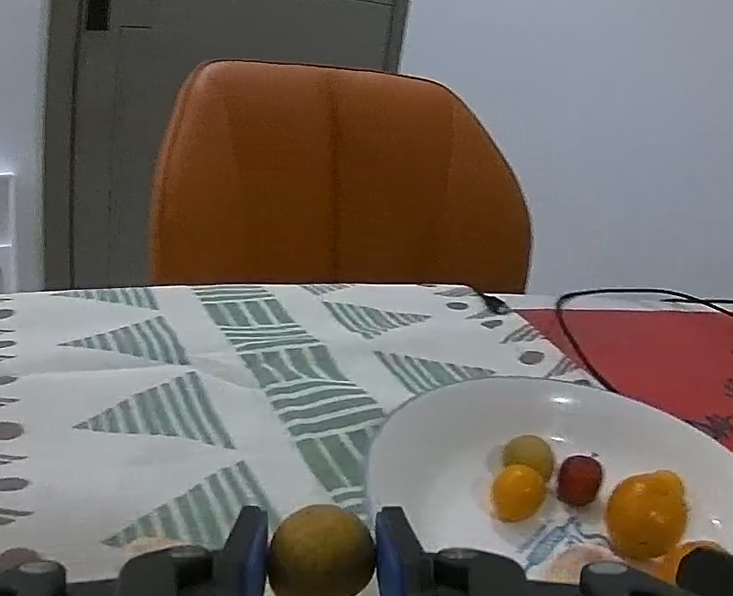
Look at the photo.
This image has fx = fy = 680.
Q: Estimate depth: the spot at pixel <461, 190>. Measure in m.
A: 0.836 metres
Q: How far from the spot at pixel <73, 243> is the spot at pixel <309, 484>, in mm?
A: 1472 millimetres
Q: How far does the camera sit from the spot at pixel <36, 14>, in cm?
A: 133.4 centimetres
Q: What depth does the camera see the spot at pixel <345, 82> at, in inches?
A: 32.3 inches
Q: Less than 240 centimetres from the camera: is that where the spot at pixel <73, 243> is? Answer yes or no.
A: yes
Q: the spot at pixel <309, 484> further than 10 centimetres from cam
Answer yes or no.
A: yes
